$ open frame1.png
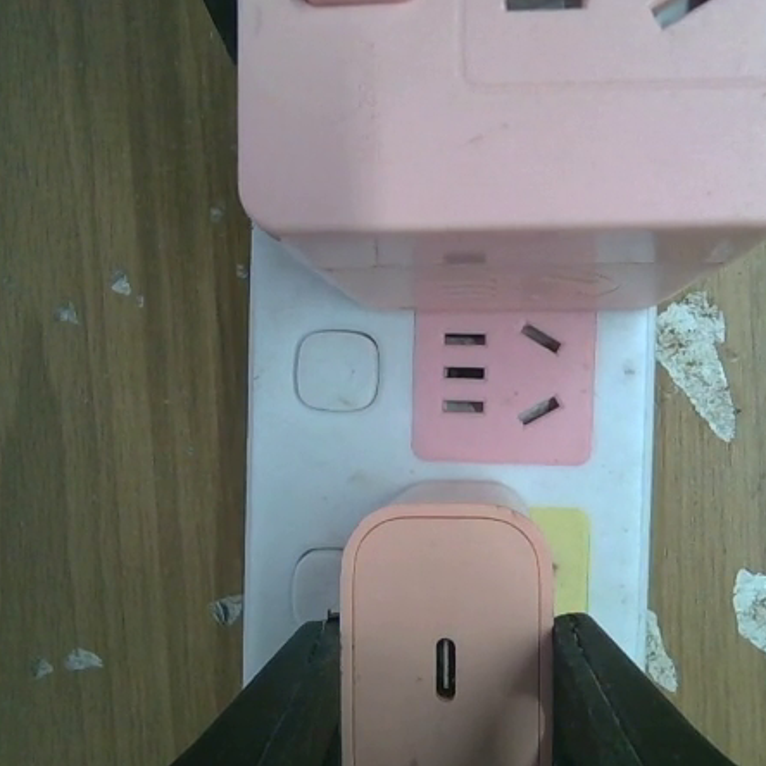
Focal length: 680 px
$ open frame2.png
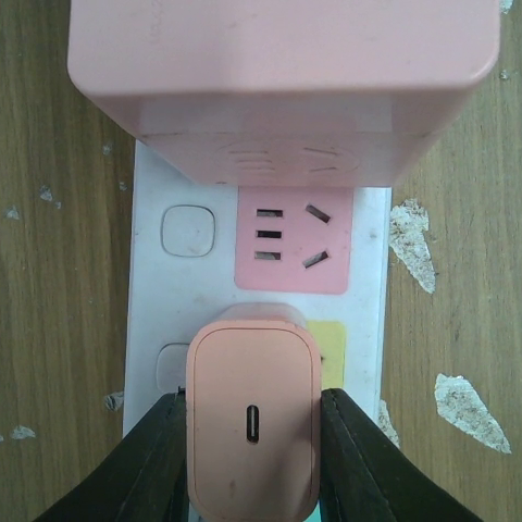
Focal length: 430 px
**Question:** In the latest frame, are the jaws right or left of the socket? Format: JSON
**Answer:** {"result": "right"}

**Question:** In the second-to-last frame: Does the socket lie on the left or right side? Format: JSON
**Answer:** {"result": "right"}

